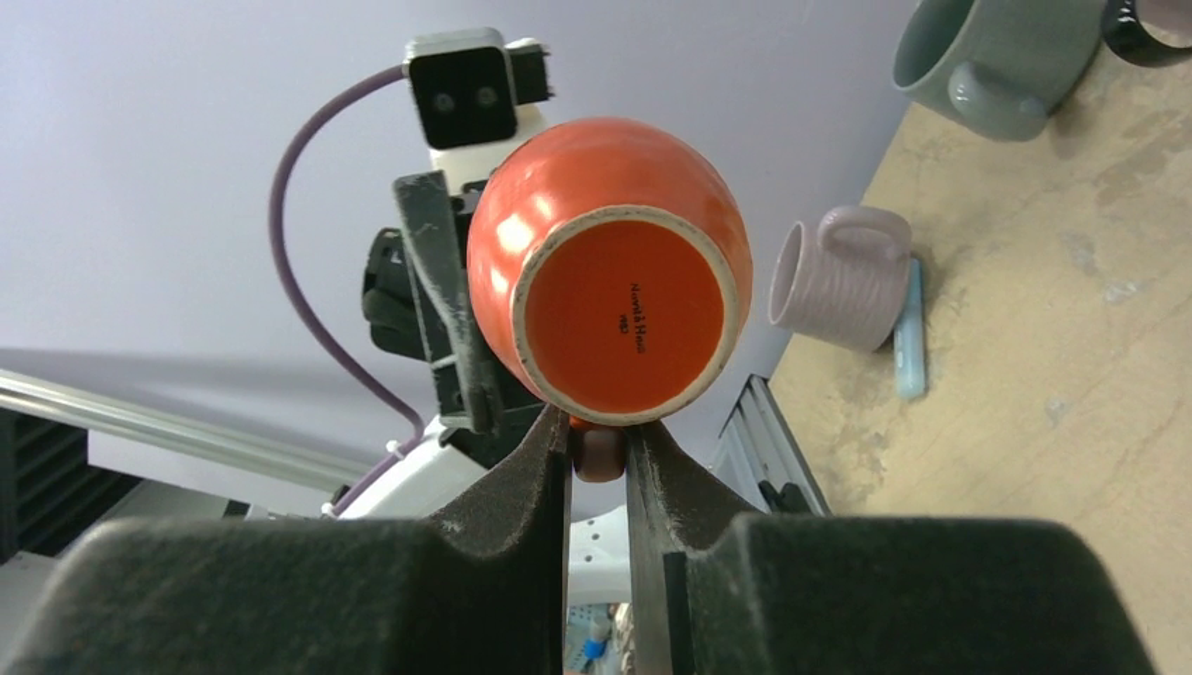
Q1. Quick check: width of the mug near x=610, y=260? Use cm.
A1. Approximately 5.5 cm.

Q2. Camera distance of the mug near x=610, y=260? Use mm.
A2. Depth: 99 mm.

